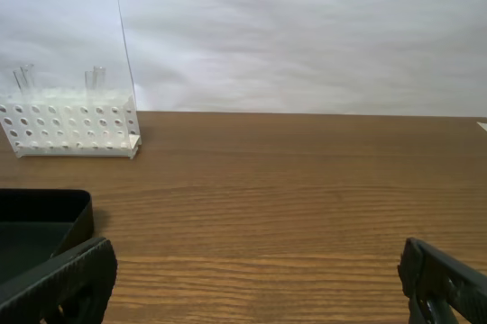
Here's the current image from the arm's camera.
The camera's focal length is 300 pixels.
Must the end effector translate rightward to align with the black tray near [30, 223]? no
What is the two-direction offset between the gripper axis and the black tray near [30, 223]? left 10.2 in and down 5.6 in
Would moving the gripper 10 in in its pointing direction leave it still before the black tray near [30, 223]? no
